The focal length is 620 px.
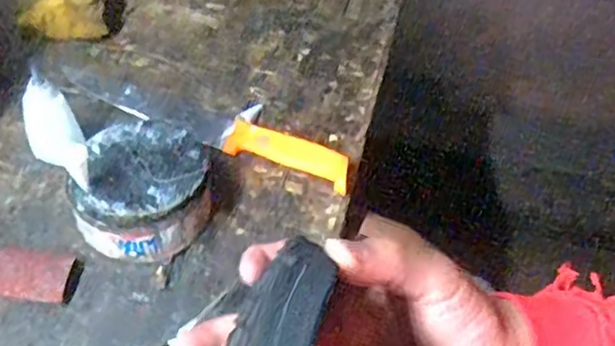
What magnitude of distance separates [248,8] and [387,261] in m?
0.48

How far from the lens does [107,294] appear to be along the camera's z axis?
45.7cm

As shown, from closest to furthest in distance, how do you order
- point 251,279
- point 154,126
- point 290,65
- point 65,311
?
point 251,279 → point 65,311 → point 154,126 → point 290,65

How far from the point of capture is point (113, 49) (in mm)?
627

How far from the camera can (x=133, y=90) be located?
0.59m

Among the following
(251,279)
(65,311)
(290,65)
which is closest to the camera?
(251,279)

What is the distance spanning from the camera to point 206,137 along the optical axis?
0.56 metres

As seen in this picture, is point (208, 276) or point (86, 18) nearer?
point (208, 276)

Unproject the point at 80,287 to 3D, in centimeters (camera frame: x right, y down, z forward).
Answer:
(-16.6, 8.4, 45.7)

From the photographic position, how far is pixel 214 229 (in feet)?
1.62

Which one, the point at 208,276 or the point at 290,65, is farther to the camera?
the point at 290,65

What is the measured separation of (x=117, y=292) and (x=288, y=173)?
172 mm

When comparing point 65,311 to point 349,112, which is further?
point 349,112

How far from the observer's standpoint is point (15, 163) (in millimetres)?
531

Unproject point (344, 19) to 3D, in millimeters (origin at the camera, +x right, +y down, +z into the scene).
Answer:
(41, -168, 682)

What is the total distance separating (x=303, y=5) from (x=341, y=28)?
49 mm

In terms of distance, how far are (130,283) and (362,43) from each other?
0.35m

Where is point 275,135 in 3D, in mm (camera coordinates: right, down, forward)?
(-28, -33, 554)

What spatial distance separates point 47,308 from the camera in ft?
1.47

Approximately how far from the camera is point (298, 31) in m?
0.67

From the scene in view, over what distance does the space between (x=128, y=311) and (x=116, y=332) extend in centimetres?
1.8

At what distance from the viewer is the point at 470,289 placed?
0.915ft

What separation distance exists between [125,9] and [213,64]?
132 mm
